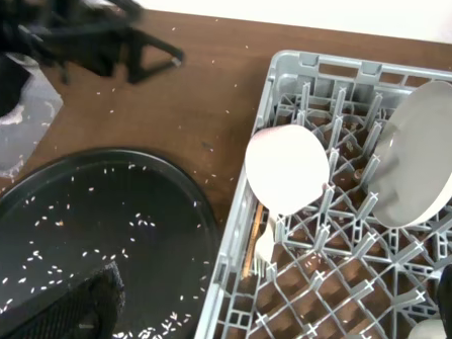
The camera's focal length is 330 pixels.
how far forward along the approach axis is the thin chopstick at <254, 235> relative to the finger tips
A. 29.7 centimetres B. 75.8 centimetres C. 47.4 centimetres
A.
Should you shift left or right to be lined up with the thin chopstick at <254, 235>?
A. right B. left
B.
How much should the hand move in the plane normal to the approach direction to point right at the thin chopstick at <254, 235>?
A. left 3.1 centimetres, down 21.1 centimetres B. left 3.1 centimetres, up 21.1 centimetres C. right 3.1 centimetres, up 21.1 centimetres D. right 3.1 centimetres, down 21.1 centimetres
A.
